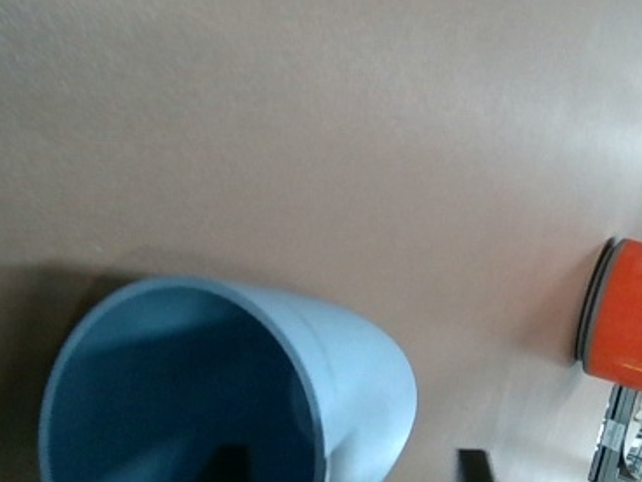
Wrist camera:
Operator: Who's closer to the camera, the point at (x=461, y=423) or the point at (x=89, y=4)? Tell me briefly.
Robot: the point at (x=89, y=4)
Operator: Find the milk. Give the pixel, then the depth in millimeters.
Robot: I don't see any milk in this image.
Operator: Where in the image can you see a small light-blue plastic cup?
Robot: (x=224, y=428)
